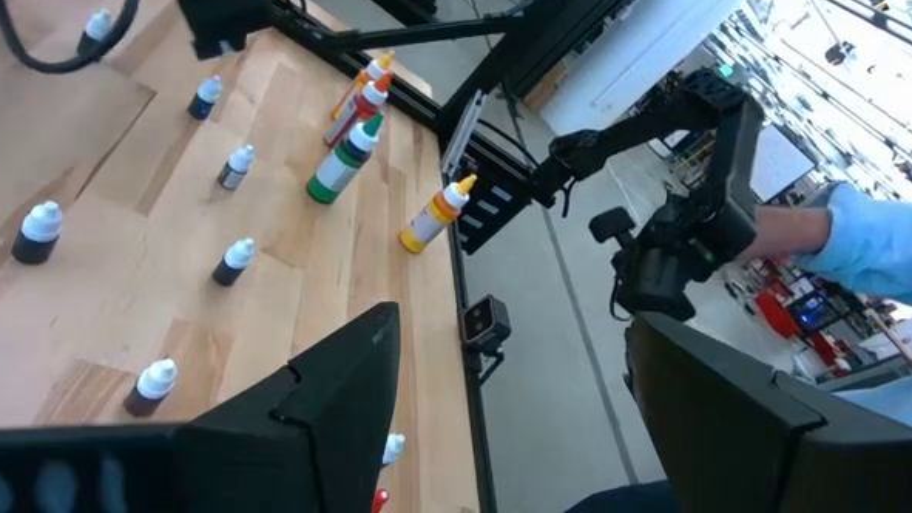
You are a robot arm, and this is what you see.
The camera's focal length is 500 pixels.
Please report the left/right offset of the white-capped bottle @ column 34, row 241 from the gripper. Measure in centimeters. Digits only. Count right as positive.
-27.0

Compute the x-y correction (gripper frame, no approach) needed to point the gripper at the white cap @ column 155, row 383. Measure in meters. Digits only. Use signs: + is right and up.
(-0.189, -0.115)

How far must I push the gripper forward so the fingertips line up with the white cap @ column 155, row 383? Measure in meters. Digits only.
0.136

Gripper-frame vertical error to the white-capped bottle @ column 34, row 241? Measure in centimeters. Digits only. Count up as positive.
-4.5

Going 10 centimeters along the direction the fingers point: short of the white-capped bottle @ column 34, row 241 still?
Yep

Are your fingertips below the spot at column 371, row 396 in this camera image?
Nope

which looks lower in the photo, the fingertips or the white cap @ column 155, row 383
The white cap @ column 155, row 383

